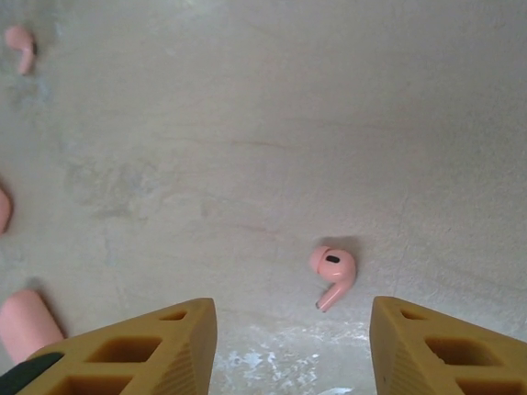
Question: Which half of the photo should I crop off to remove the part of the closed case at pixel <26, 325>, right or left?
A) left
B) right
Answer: A

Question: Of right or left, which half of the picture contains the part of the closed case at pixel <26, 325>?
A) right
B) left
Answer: B

